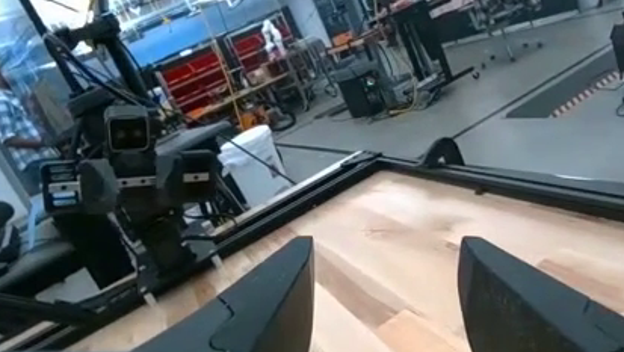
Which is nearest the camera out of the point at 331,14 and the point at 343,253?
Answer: The point at 343,253
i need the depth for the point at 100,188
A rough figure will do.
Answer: 558 mm
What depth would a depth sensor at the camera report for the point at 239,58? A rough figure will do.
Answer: 5232 mm
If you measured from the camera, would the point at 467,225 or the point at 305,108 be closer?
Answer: The point at 467,225
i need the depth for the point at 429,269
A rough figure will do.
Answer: 458 mm
